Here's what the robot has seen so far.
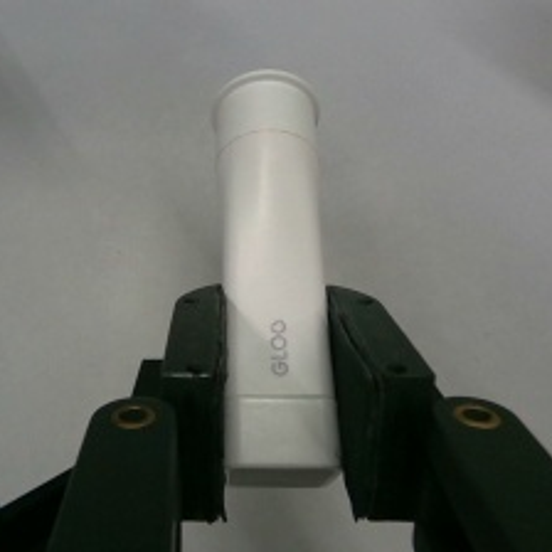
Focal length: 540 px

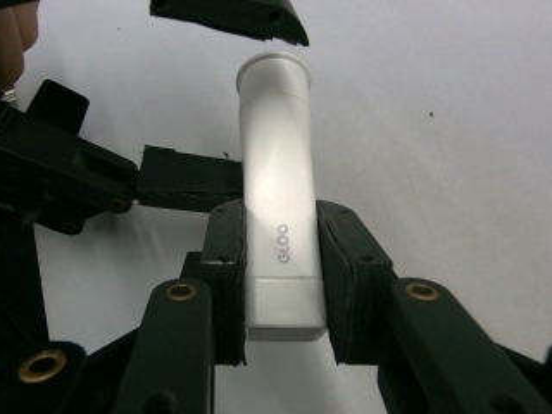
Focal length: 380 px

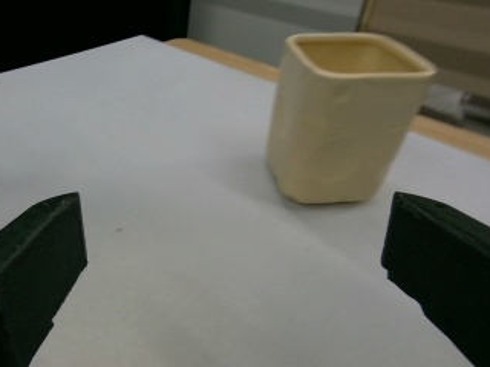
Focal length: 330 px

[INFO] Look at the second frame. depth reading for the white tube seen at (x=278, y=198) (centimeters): 8.4
